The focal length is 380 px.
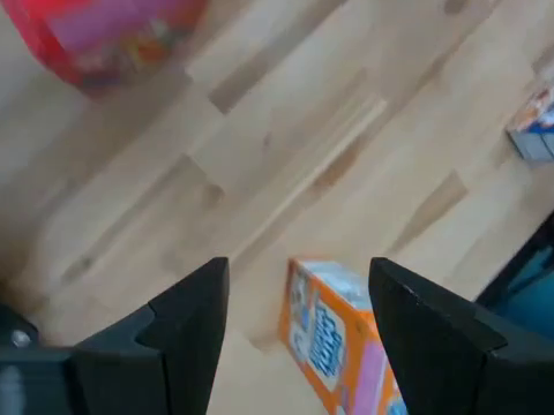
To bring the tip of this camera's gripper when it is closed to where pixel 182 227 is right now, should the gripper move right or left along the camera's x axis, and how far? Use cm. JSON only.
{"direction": "left", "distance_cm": 8.1}

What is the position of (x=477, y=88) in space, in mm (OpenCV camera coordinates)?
(188, -112, 353)

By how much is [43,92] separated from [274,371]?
0.29m

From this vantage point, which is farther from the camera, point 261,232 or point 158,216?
point 261,232

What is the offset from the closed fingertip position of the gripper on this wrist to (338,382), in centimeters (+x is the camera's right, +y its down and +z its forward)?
(3.1, 9.2, 12.9)

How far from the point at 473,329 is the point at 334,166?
26.2cm

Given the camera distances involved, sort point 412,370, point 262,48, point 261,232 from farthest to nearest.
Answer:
point 261,232 → point 262,48 → point 412,370

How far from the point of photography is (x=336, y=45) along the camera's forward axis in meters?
0.30

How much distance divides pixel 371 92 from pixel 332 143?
2.14 inches

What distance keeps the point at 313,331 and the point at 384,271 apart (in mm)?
192

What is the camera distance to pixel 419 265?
14.64 inches

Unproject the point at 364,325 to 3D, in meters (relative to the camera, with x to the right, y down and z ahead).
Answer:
(0.051, 0.069, 0.218)

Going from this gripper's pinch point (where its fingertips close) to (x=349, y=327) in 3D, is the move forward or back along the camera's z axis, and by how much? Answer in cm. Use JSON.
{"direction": "forward", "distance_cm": 12.3}

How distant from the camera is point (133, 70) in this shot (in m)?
0.26

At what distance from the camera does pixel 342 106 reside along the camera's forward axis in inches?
12.29

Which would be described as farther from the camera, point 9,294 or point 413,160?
point 413,160

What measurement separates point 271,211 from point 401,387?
0.23m

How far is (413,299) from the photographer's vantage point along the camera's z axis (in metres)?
0.08

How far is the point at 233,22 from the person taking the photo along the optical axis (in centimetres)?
27.1

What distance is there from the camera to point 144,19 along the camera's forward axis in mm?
148

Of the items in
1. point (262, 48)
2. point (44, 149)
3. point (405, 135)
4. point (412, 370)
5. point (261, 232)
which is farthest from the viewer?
point (405, 135)

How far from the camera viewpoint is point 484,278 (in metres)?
0.40

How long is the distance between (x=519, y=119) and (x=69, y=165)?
0.40m

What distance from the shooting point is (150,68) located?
259 millimetres

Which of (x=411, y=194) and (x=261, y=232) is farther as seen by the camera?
(x=411, y=194)

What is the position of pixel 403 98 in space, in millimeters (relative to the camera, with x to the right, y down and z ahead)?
(111, -96, 330)

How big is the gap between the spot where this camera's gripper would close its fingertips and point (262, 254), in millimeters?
207
